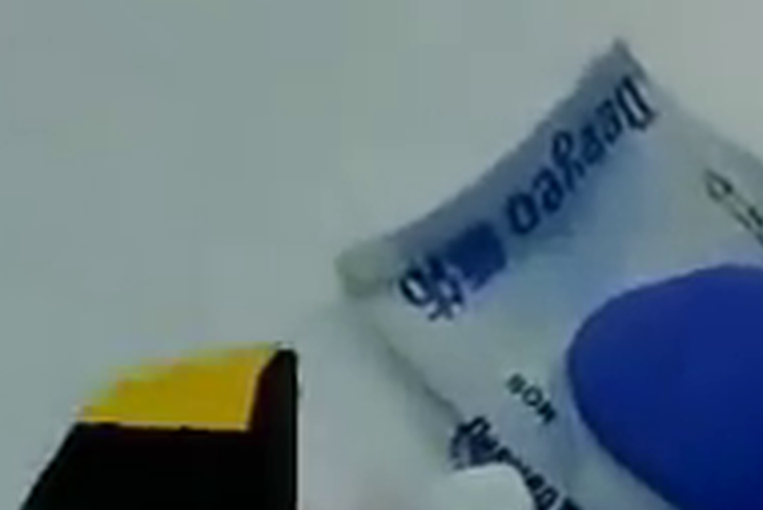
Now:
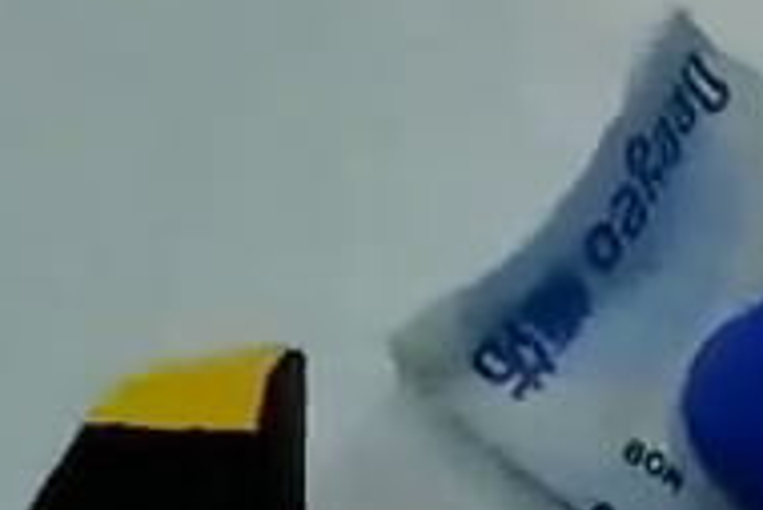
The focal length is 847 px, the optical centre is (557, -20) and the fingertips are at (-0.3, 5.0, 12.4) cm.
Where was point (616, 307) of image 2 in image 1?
[525, 265]
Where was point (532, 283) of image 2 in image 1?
[456, 230]
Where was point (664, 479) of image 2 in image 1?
[539, 411]
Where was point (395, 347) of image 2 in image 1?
[340, 265]
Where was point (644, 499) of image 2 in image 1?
[518, 423]
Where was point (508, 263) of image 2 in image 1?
[438, 211]
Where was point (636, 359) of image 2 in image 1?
[534, 311]
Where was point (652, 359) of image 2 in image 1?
[548, 314]
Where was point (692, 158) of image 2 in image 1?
[611, 160]
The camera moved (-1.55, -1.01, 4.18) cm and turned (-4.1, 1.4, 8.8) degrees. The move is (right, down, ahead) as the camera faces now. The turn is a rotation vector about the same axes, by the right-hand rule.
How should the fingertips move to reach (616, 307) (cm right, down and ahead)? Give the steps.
In image 1: (525, 265)
Lens distortion: noticeable, but triangulation still works here
Without the rotation = (525, 265) rotated by (4.1, -1.4, -8.8) degrees = (544, 202)
Shift in y = 202 - 307 = -105 px
Pixels from centre = 202 - (-20) = 222 px
Depth = (focal length × move down - pixels from centre × move ahead) / shift = (847 × (-1.01) - 222 × 4.18) / (-105) = (-855.47 - 927.96) / (-105) = -1783.43 / (-105) = 17.0 cm
Right of the camera ≈ 1.2 cm
Down from the camera ≈ 6.9 cm
Offset = (right, down, depth) - fingertips = (1.2, 6.9, 17.0) - (-0.3, 5.0, 12.4) = (1.5, 1.9, 4.6) cm
Between the fingers? no
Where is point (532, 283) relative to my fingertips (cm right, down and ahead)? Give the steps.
In image 1: (456, 230)
Lens distortion: small
Without the rotation = (456, 230) rotated by (4.1, -1.4, -8.8) degrees = (471, 180)
Shift in y = 180 - 283 = -103 px
Pixels from centre = 180 - (-20) = 200 px
Depth = (focal length × move down - pixels from centre × move ahead) / shift = (847 × (-1.01) - 200 × 4.18) / (-103) = (-855.47 - 836) / (-103) = -1691.47 / (-103) = 16.4 cm
Right of the camera ≈ -0.5 cm
Down from the camera ≈ 6.1 cm
Offset = (right, down, depth) - fingertips = (-0.5, 6.1, 16.4) - (-0.3, 5.0, 12.4) = (-0.2, 1.1, 4.0) cm
Between the fingers? no
